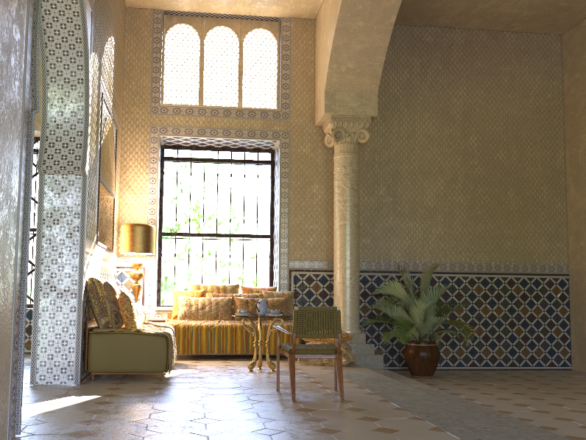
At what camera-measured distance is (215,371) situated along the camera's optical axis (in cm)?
1139

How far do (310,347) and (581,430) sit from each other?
12.2 ft

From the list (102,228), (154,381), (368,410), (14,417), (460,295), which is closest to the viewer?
(14,417)

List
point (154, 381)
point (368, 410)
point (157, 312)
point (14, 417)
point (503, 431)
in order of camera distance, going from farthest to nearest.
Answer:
point (157, 312)
point (154, 381)
point (368, 410)
point (503, 431)
point (14, 417)

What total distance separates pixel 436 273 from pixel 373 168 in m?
2.92

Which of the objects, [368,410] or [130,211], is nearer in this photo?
[368,410]

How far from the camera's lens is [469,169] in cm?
1610

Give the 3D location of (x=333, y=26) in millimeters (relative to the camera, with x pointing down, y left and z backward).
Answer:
(-4031, -849, -13780)

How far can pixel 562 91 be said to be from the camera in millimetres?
16730

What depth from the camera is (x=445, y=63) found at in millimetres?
16309

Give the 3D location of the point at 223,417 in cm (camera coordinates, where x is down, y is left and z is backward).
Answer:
(217, 77, -710)

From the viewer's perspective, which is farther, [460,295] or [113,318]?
[460,295]

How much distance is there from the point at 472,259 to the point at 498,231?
944mm

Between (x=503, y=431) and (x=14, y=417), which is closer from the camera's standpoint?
(x=14, y=417)

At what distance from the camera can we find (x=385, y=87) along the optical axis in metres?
16.0

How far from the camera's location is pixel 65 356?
30.7 feet

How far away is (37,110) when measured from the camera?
6454 millimetres

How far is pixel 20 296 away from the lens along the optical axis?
6.07 meters

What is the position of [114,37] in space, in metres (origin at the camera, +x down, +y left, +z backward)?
(-3.65, 3.58, -13.02)

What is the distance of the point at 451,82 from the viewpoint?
1627 cm

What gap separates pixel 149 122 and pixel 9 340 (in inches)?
389

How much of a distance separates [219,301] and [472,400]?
5.65 m

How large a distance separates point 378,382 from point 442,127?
7835 millimetres
